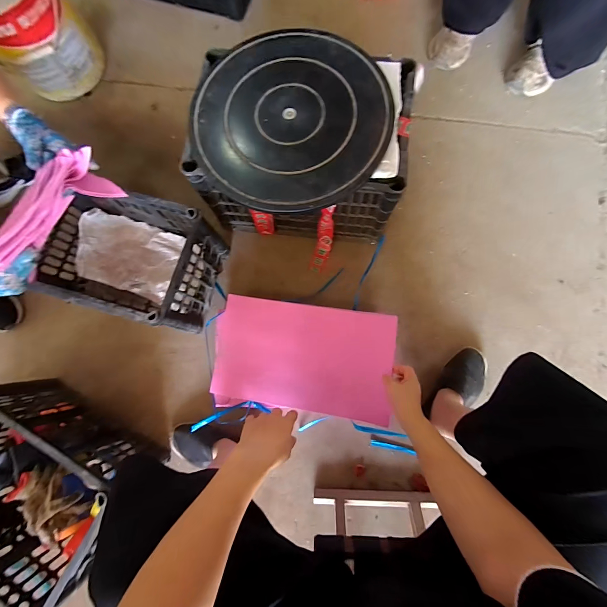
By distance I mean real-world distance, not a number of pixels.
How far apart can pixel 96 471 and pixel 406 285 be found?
832 mm

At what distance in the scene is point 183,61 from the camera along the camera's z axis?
97.8cm

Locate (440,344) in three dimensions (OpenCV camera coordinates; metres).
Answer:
(0.349, 0.105, 0.750)

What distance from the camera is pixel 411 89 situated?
592 mm

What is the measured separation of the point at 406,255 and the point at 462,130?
0.424 m

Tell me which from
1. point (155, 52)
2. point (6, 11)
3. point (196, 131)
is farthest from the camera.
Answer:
point (155, 52)

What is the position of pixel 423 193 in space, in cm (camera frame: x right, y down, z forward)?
(33.9, -30.8, 82.9)

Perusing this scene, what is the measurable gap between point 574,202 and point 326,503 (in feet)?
3.330

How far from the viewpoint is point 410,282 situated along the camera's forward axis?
0.787 m

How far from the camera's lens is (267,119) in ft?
1.869

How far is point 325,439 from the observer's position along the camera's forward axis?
74.2 cm

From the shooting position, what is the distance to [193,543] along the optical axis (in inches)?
11.04

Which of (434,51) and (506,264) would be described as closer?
(506,264)

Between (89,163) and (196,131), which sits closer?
(89,163)

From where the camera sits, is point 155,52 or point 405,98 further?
point 155,52

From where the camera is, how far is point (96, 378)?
0.805 metres

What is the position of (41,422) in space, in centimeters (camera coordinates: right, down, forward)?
(-60.3, 27.5, 67.5)

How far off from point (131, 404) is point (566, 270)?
1.195m

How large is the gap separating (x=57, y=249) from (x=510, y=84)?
134.2cm

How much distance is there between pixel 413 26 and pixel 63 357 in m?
1.446

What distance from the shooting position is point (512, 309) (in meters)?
0.758

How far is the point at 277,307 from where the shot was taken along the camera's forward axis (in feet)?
2.365

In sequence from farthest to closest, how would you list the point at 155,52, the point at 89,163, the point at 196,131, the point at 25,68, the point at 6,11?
the point at 155,52 > the point at 25,68 > the point at 6,11 > the point at 196,131 > the point at 89,163
